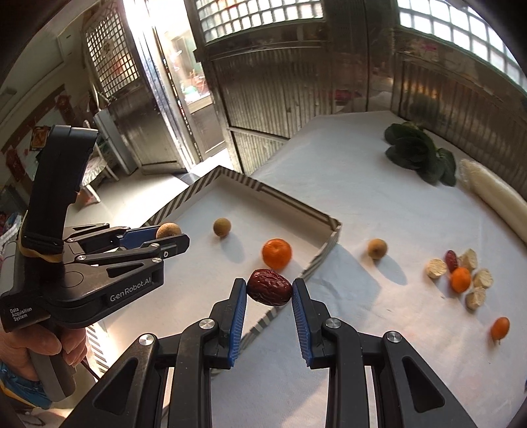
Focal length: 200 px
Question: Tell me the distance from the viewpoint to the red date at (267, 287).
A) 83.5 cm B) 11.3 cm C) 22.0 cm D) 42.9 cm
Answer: B

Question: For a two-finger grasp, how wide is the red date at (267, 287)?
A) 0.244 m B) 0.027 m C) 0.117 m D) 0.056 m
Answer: B

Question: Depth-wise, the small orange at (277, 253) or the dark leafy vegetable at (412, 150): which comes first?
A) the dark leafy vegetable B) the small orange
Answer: B

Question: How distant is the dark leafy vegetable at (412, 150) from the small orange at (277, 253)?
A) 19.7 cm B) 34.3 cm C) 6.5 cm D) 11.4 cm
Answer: B

